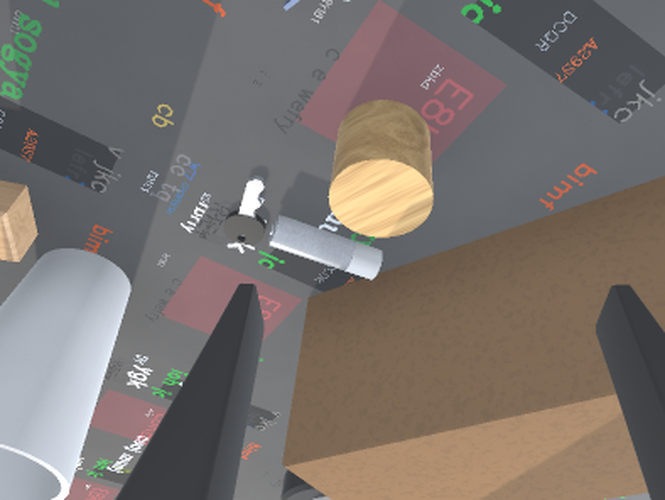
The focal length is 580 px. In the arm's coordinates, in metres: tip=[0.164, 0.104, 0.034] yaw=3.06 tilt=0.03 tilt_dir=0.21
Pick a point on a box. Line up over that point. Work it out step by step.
Box: at (522, 367)
Where the gripper would land: (420, 48)
Error right in the image ≈ 0.039 m
Error up in the image ≈ -0.089 m
Image right, in the arm's axes = (cos(yaw), sin(yaw)) = (cos(3.06), sin(3.06)) = (-0.997, 0.082)
Image up, in the arm's axes = (-sin(yaw), cos(yaw)) = (-0.082, -0.997)
Move = error right × image right + error up × image up = 0.039 × (-0.997, 0.082) + (-0.089) × (-0.082, -0.997) = (-0.032, 0.092) m
Target = tip + move = (0.164, 0.104) + (-0.032, 0.092) = (0.132, 0.196) m
Length of the move = √((-0.032)² + 0.092²) = 0.097 m
Lined up to begin with (within 0.02 m)? 0.097 ≥ 0.02, so no
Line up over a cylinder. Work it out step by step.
Cylinder: at (382, 169)
Where the gripper would land: (420, 48)
Error right in the image ≈ -0.012 m
Error up in the image ≈ -0.025 m
Image right, in the arm's axes = (cos(yaw), sin(yaw)) = (cos(3.06), sin(3.06)) = (-0.997, 0.082)
Image up, in the arm's axes = (-sin(yaw), cos(yaw)) = (-0.082, -0.997)
Move = error right × image right + error up × image up = -0.012 × (-0.997, 0.082) + (-0.025) × (-0.082, -0.997) = (0.014, 0.024) m
Target = tip + move = (0.164, 0.104) + (0.014, 0.024) = (0.178, 0.128) m
Length of the move = √(0.014² + 0.024²) = 0.028 m
Lined up to begin with (within 0.02 m)? 0.028 ≥ 0.02, so no
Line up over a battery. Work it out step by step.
Battery: at (324, 247)
Where the gripper would land: (420, 48)
Error right in the image ≈ -0.038 m
Error up in the image ≈ -0.089 m
Image right, in the arm's axes = (cos(yaw), sin(yaw)) = (cos(3.06), sin(3.06)) = (-0.997, 0.082)
Image up, in the arm's axes = (-sin(yaw), cos(yaw)) = (-0.082, -0.997)
Move = error right × image right + error up × image up = -0.038 × (-0.997, 0.082) + (-0.089) × (-0.082, -0.997) = (0.045, 0.086) m
Target = tip + move = (0.164, 0.104) + (0.045, 0.086) = (0.209, 0.190) m
Length of the move = √(0.045² + 0.086²) = 0.097 m
Lined up to begin with (within 0.02 m)? 0.097 ≥ 0.02, so no
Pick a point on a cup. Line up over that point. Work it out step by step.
Cup: at (21, 389)
Where the gripper would land: (420, 48)
Error right in the image ≈ -0.148 m
Error up in the image ≈ -0.103 m
Image right, in the arm's axes = (cos(yaw), sin(yaw)) = (cos(3.06), sin(3.06)) = (-0.997, 0.082)
Image up, in the arm's axes = (-sin(yaw), cos(yaw)) = (-0.082, -0.997)
Move = error right × image right + error up × image up = -0.148 × (-0.997, 0.082) + (-0.103) × (-0.082, -0.997) = (0.156, 0.091) m
Target = tip + move = (0.164, 0.104) + (0.156, 0.091) = (0.320, 0.195) m
Length of the move = √(0.156² + 0.091²) = 0.181 m
Lined up to begin with (within 0.02 m)? 0.181 ≥ 0.02, so no
